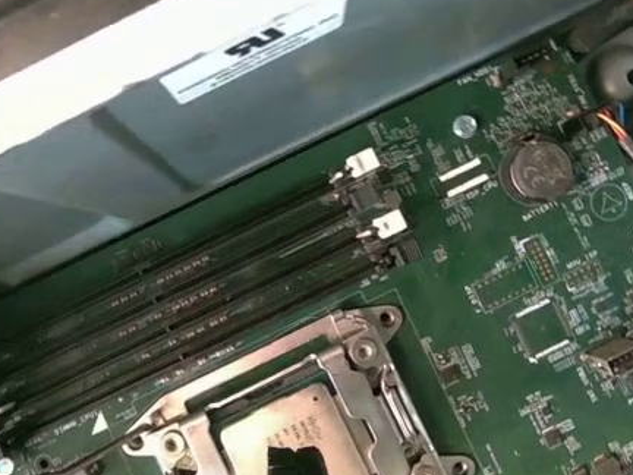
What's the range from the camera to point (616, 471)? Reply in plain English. Point (616, 471) is at a depth of 20.0 centimeters.
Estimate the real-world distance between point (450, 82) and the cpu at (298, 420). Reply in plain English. The segment joining point (450, 82) and the cpu at (298, 420) has a length of 12.3 centimeters.
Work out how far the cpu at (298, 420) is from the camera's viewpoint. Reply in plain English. Seen from the camera, the cpu at (298, 420) lies at a depth of 18.5 centimeters.
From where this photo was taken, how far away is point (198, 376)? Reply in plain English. Point (198, 376) has a depth from the camera of 19.0 centimeters.
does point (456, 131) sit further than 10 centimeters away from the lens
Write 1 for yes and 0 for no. 1
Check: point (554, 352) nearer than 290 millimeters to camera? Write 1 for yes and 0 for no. 1
